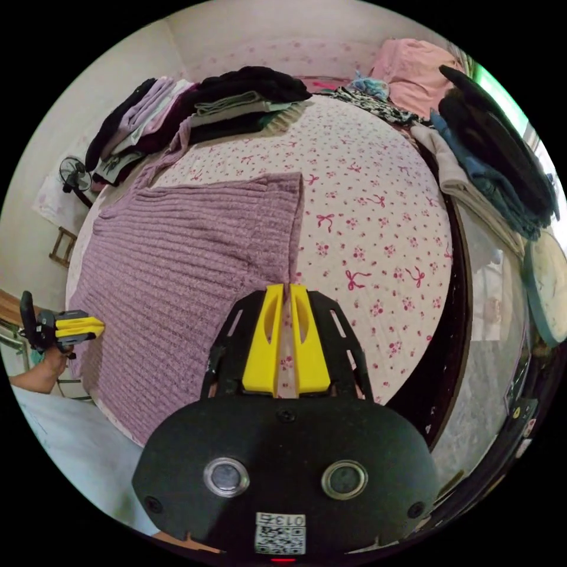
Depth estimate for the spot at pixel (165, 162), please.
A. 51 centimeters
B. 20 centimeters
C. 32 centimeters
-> C.
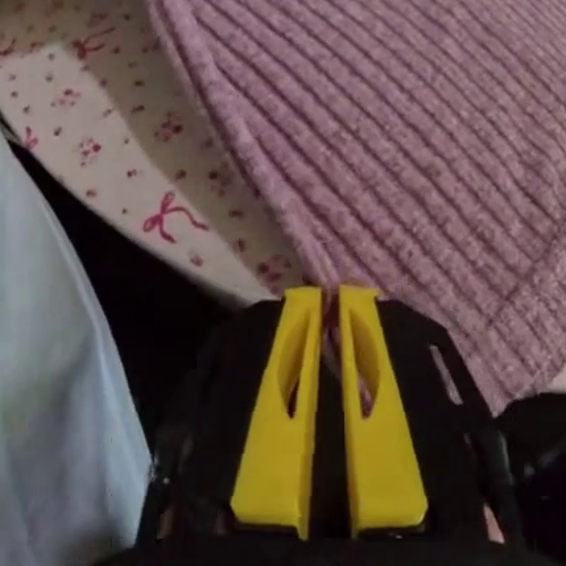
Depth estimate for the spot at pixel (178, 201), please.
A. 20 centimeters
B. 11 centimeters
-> A.
